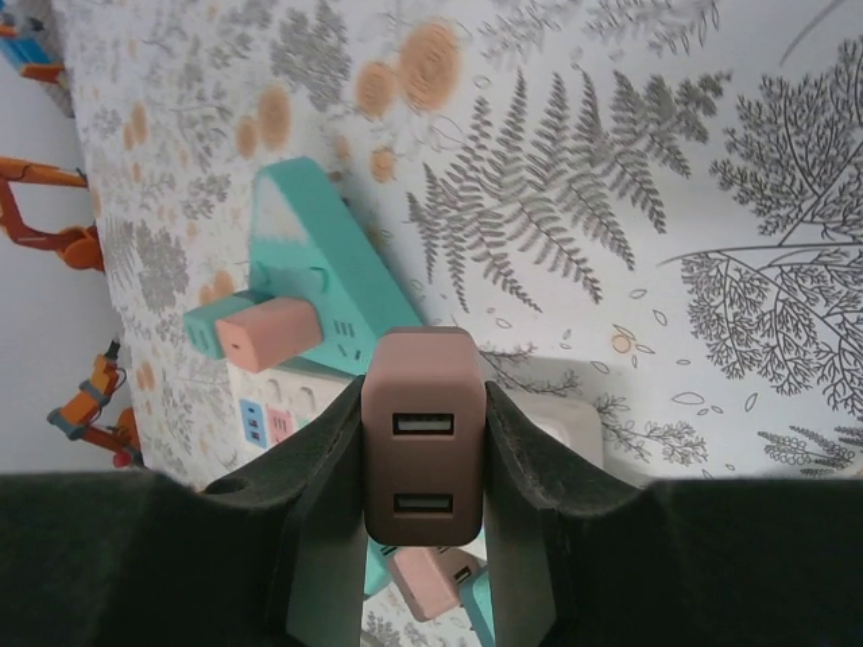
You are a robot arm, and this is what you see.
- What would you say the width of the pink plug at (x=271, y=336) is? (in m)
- ~0.034 m
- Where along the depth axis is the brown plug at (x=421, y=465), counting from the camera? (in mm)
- ~109 mm
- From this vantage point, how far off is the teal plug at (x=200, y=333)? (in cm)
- ~31.0 cm
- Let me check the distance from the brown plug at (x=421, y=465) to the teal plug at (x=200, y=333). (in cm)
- ~24.3 cm
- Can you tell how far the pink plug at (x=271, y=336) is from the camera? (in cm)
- ~28.0 cm
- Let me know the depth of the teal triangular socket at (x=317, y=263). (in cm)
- ~28.0 cm
